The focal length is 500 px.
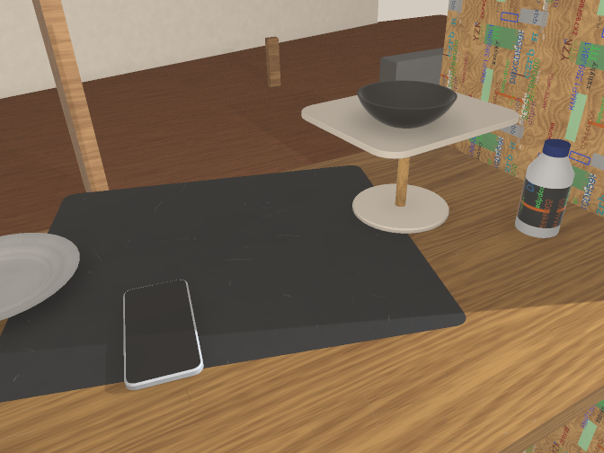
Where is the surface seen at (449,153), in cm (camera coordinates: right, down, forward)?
(26.7, -13.2, 89.5)

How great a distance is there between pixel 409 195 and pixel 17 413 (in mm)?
550

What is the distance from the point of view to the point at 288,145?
261.1cm

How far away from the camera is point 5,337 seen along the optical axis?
518 mm

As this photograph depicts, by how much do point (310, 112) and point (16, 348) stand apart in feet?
1.403

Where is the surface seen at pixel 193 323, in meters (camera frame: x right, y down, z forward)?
(-0.111, 0.099, 0.516)

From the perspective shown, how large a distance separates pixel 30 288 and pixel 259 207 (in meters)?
0.313

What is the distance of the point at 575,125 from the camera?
718mm

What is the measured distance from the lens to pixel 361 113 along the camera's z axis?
64.6cm

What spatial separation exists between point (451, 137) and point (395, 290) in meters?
0.188

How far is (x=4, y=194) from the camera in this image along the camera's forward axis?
2.202 m

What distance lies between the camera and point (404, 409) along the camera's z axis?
426 mm

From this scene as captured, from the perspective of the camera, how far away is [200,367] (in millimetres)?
466

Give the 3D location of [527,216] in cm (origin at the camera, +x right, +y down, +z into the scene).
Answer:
(29.5, -1.4, 64.7)

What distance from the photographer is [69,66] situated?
1.523m

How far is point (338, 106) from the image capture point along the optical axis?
0.674 m
